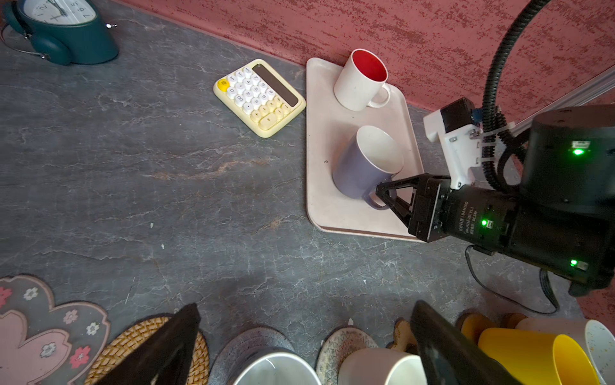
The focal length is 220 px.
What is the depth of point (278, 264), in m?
0.304
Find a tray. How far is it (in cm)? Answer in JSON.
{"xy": [340, 214], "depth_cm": 36.9}
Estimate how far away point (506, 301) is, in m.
0.424
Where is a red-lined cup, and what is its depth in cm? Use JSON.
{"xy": [357, 78], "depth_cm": 41.5}
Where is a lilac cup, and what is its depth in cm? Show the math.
Pixel: (359, 166)
Endpoints: (342, 153), (393, 175)
Span in pixels = √((393 - 342)² + (175 - 153)²) = 56 px
Actual span ≈ 8.4 cm
Depth = focal length · actual span / span in pixels = 220 · 8.4 / 56 = 33.0 cm
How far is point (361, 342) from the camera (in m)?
0.294
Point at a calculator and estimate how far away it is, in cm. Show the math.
Pixel: (257, 94)
Endpoints: (233, 71), (287, 123)
Span in pixels = √((287 - 233)² + (123 - 71)²) = 75 px
Actual span ≈ 12.6 cm
Depth = focal length · actual span / span in pixels = 220 · 12.6 / 75 = 37.0 cm
